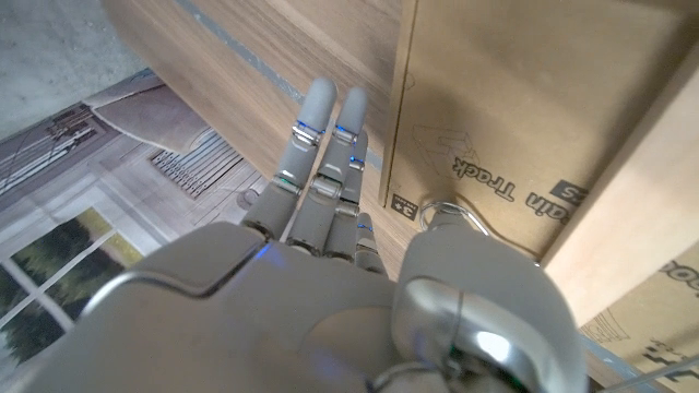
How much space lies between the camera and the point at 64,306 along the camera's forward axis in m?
0.41

